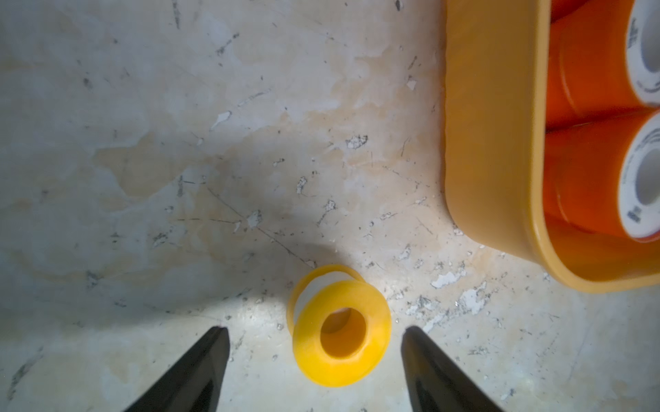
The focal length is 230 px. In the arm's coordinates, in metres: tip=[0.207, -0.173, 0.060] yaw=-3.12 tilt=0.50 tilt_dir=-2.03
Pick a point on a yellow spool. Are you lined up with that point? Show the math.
Yellow spool: at (358, 333)
Going straight down, the gripper lands at: (310, 311)
Offset right in the image: about 0.028 m
Offset up in the image: about -0.018 m
Image right, in the arm's axes = (cos(yaw), sin(yaw)) = (cos(-3.12), sin(-3.12)) = (-1.000, -0.022)
Image up, in the arm's axes = (-sin(yaw), cos(yaw)) = (0.022, -1.000)
Move = offset right * image right + offset up * image up = 0.028 * (-1.000, -0.022) + (-0.018) * (0.022, -1.000) = (-0.028, 0.017) m
Goal = tip + move = (0.207, -0.173) + (-0.028, 0.017) = (0.179, -0.156) m
Length of the move = sqrt((-0.028)^2 + 0.017^2) = 0.033 m
Lined up (within 0.02 m)? 0.033 >= 0.02, so no
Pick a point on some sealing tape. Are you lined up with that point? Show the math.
Sealing tape: at (592, 203)
Going straight down, the gripper lands at: (310, 311)
Offset right in the image: about 0.165 m
Offset up in the image: about 0.049 m
Image right, in the arm's axes = (cos(yaw), sin(yaw)) = (cos(-3.12), sin(-3.12)) = (-1.000, -0.022)
Image up, in the arm's axes = (-sin(yaw), cos(yaw)) = (0.022, -1.000)
Move = offset right * image right + offset up * image up = 0.165 * (-1.000, -0.022) + 0.049 * (0.022, -1.000) = (-0.164, -0.053) m
Goal = tip + move = (0.207, -0.173) + (-0.164, -0.053) = (0.043, -0.226) m
Length of the move = sqrt((-0.164)^2 + (-0.053)^2) = 0.172 m
Lined up (within 0.02 m)? 0.172 >= 0.02, so no
